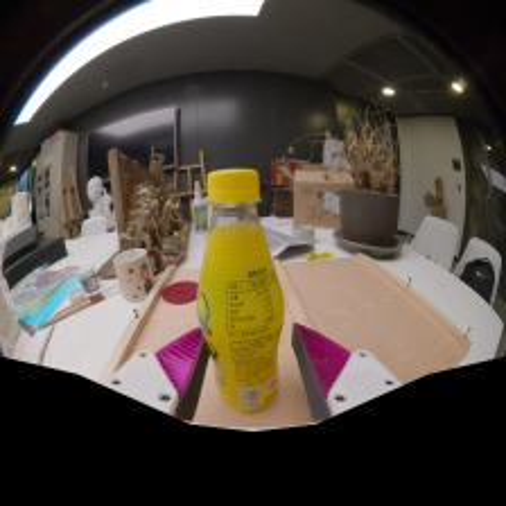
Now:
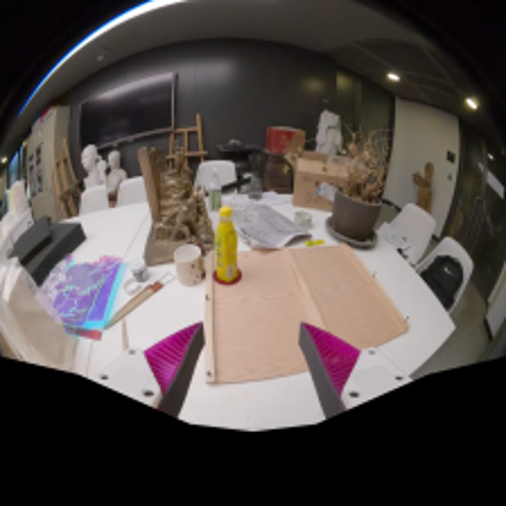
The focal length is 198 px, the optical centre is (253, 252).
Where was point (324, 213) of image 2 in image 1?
[332, 229]
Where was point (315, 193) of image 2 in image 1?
[318, 207]
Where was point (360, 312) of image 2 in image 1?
[398, 340]
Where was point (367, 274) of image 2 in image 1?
[398, 284]
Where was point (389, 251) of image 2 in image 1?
[418, 259]
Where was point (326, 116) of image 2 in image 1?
[329, 143]
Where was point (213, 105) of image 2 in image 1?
[215, 141]
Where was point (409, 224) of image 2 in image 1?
[431, 239]
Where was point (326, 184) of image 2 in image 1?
[330, 194]
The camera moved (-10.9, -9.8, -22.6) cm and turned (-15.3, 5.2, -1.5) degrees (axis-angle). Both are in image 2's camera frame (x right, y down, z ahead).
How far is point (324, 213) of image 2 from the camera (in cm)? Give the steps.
Same point in image 1: (332, 229)
Lens distortion: too large to triangulate
Depth by eye ≈ 106.0 cm
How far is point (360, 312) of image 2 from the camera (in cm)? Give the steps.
Same point in image 1: (398, 340)
Lens distortion: too large to triangulate
Depth by eye ≈ 49.8 cm
